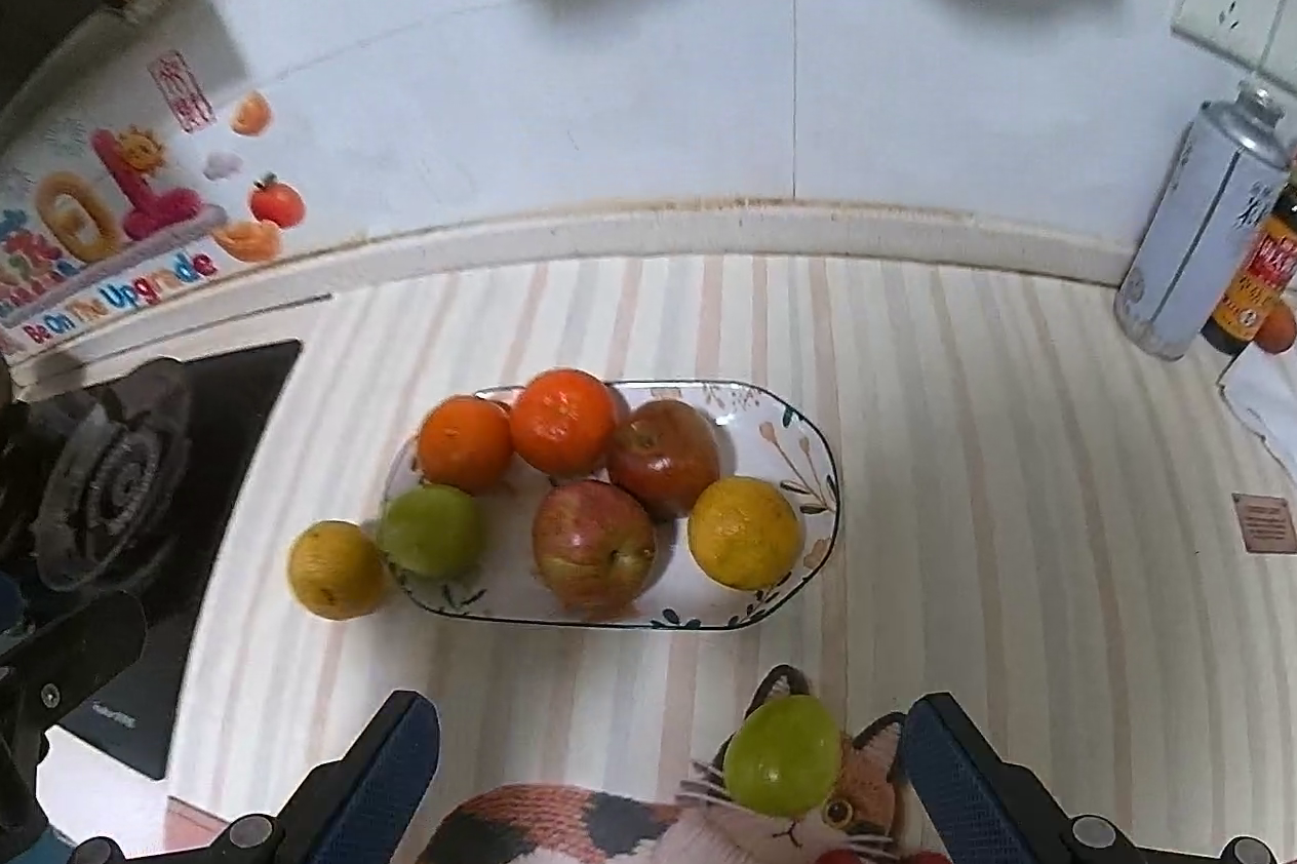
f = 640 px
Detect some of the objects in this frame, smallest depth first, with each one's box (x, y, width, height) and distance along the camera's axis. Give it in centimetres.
1. green fruit: [724, 696, 118, 122]; 26.8 cm
2. red apple: [533, 480, 124, 135]; 30.3 cm
3. yellow orange fruit: [687, 476, 115, 115]; 30.6 cm
4. red apple: [607, 399, 113, 122]; 32.8 cm
5. green fruit: [377, 485, 109, 94]; 33.0 cm
6. yellow orange fruit: [287, 520, 104, 101]; 33.3 cm
7. white oval plate: [384, 381, 456, 249]; 38.2 cm

